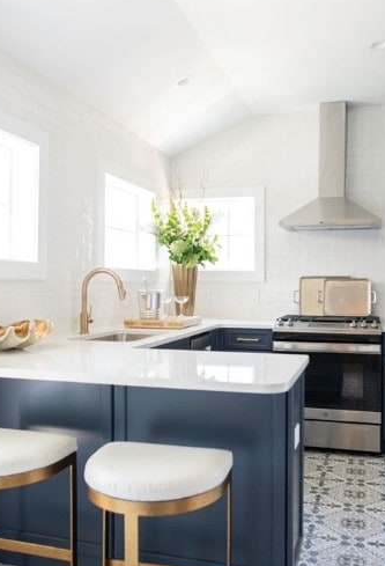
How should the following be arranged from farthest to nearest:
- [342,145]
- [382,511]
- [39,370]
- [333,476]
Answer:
[342,145] > [333,476] > [382,511] > [39,370]

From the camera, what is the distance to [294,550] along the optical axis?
84.0 inches

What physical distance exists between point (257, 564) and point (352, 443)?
2.22 m

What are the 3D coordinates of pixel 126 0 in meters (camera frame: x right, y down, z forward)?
(-0.33, -1.39, 2.98)

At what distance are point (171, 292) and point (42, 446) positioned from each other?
11.1ft

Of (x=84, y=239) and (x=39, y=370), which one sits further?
(x=84, y=239)

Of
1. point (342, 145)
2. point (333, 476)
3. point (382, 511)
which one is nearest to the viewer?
point (382, 511)

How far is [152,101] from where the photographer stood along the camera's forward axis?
162 inches

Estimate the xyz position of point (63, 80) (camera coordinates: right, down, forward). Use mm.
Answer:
(-735, -1141, 3359)

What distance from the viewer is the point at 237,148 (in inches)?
206

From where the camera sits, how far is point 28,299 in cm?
307

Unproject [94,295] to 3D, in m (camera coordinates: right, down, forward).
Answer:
(-0.65, 0.09, 3.83)

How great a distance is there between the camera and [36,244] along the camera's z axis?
3.14 m

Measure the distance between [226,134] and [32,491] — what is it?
12.3ft

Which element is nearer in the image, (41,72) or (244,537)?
(244,537)

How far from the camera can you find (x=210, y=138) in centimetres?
528

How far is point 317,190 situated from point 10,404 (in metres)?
3.47

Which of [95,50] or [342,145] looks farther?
[342,145]

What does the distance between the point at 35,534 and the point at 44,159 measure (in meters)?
1.92

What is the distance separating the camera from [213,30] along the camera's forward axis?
11.8 ft

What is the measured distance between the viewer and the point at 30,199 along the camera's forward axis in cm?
312

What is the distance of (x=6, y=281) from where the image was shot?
289 centimetres

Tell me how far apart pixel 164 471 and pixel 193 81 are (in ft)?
10.2
